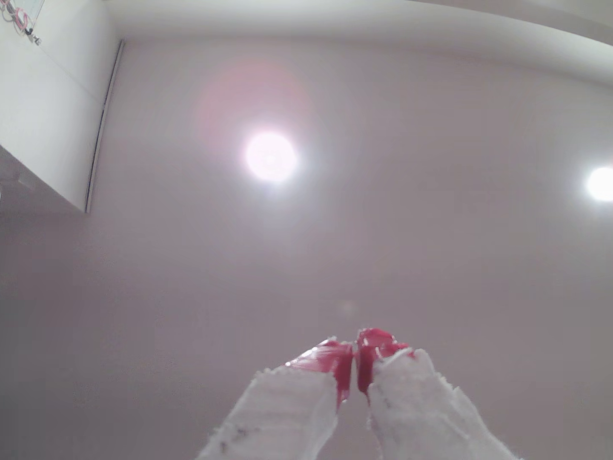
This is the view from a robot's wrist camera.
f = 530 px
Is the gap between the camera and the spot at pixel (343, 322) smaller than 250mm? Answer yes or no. no
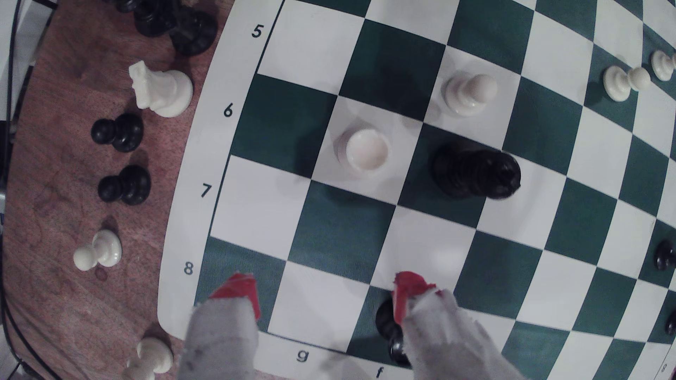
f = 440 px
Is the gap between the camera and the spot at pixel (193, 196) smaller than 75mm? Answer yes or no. no
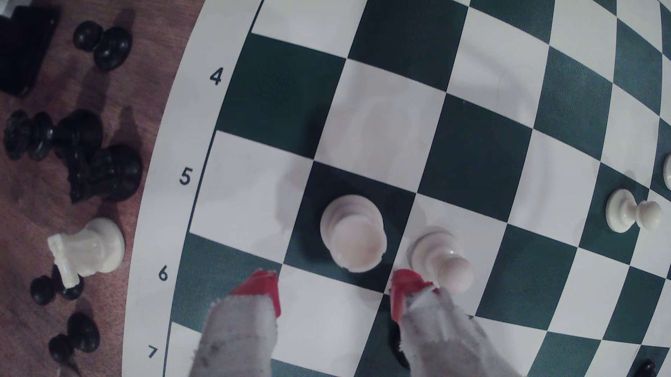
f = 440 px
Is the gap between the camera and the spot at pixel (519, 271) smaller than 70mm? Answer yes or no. no
